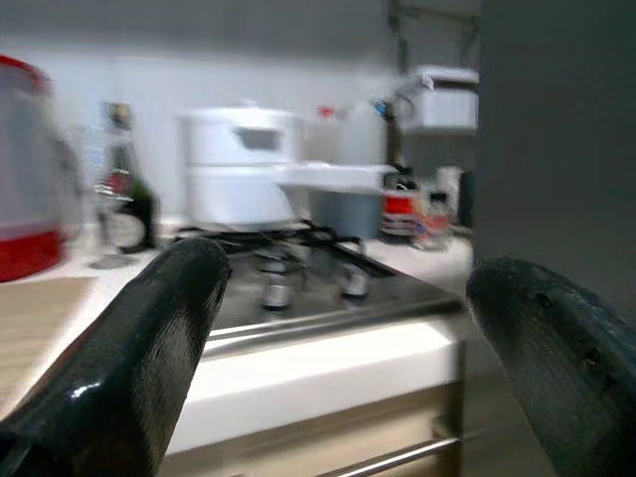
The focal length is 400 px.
### How far is pixel (229, 151) from where the picture was taken?
[a] 54.5cm
[b] 84.0cm
a

### Give the depth of pixel (340, 150) relative to the camera.
[a] 42.6cm
[b] 110.4cm
[c] 68.6cm
[d] 26.5cm
c

### How far into the scene is pixel (349, 29), counting from the camera?
[a] 41.6cm
[b] 83.0cm
[c] 58.7cm
b

### Find the depth of pixel (252, 425).
[a] 27.9cm
[b] 41.6cm
a

